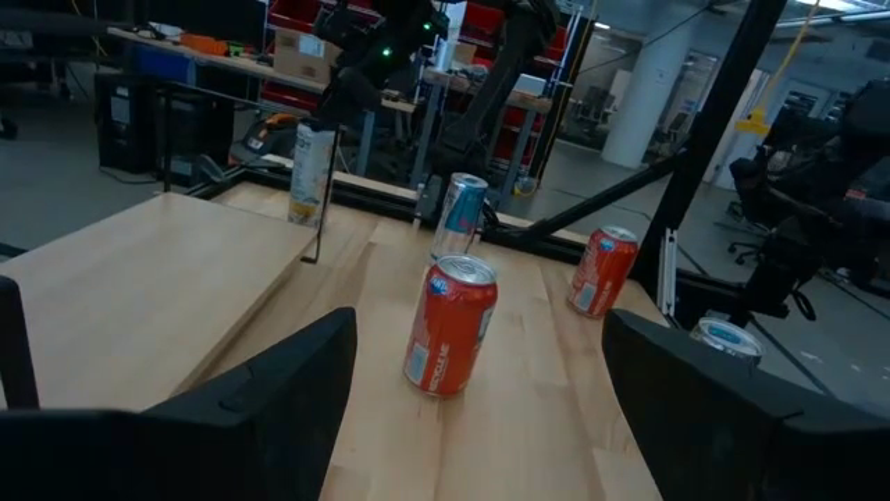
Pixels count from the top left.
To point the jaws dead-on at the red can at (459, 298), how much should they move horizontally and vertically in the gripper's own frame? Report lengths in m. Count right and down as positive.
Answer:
(-0.002, 0.103)
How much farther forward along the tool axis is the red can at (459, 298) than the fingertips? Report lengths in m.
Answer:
0.236
